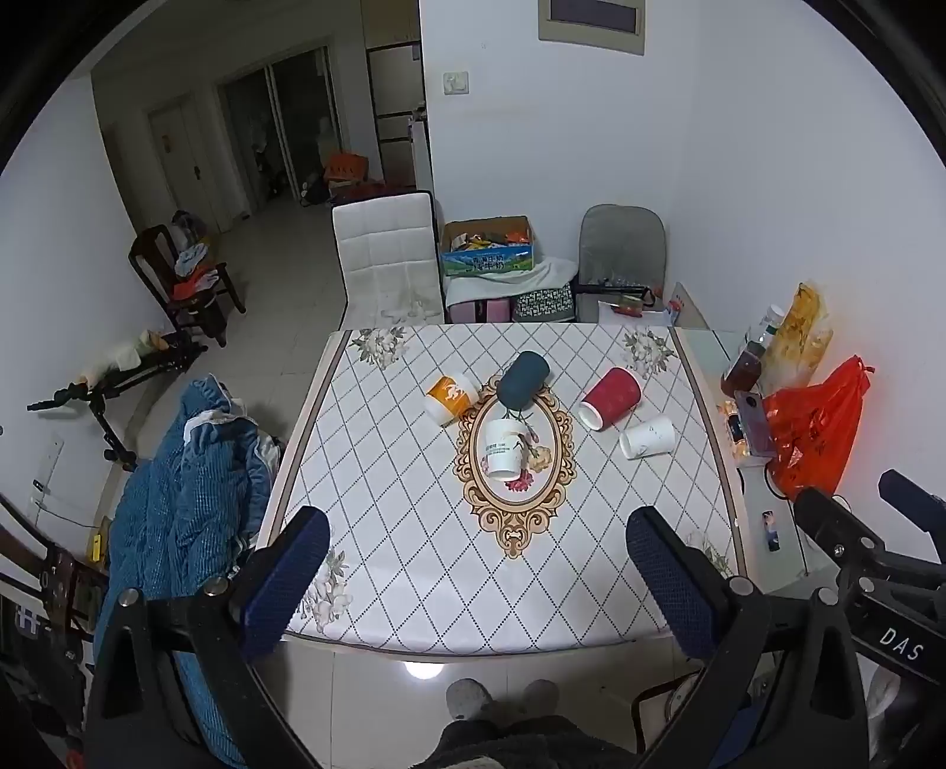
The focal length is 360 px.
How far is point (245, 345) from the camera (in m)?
2.00
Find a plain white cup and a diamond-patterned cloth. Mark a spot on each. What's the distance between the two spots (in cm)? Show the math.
Plain white cup: pixel (504, 436), depth ≈ 59.2 cm
Diamond-patterned cloth: pixel (431, 583), depth ≈ 50.4 cm
Gap across the image ≈ 24.8 cm
Depth gap = 59.2 - 50.4 = 8.8 cm
Straight-line distance = √(gap across the image² + depth gap²) = √(24.8² + 8.8²) = 26.3 cm
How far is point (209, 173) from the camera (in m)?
2.84
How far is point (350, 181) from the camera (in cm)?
325.2
